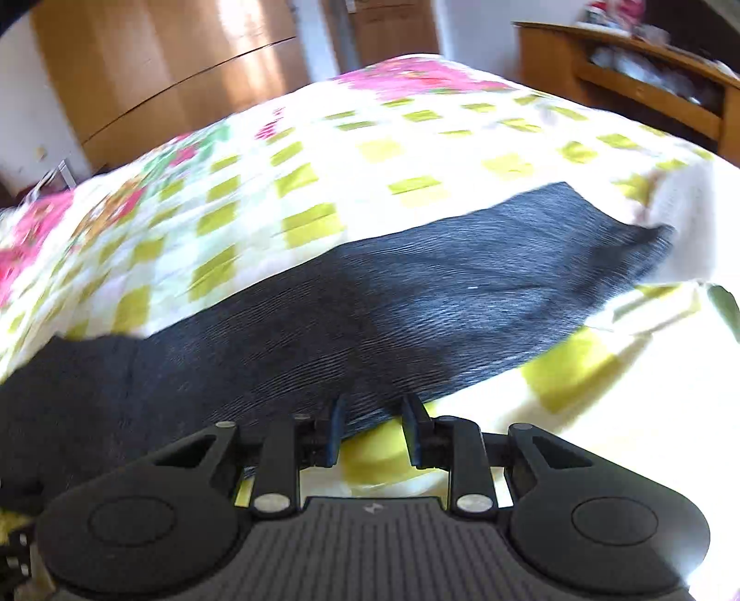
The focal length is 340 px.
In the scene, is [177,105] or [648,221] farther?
[177,105]

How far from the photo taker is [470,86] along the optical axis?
651 mm

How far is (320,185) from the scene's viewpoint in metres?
0.389

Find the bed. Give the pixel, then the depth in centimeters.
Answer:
[324, 152], 45.7 centimeters

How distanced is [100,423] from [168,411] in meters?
0.079

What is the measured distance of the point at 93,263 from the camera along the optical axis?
460 mm

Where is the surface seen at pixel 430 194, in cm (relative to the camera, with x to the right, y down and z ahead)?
(6.0, -10.6, 32.9)

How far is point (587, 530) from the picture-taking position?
0.131 ft

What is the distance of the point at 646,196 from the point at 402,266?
0.278 m

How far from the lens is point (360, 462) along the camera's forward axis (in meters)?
0.165

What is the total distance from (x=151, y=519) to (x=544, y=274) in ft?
0.851

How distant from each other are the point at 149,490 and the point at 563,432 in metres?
0.176

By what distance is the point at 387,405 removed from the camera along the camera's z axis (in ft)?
0.588

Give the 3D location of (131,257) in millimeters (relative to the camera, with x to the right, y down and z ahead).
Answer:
(-346, -68, 413)

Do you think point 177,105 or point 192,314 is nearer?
point 192,314

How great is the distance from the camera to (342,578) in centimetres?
3.6

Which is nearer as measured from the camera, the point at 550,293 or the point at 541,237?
the point at 550,293

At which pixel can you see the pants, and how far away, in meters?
(370, 296), 0.240 meters

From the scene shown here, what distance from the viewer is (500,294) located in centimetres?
22.4
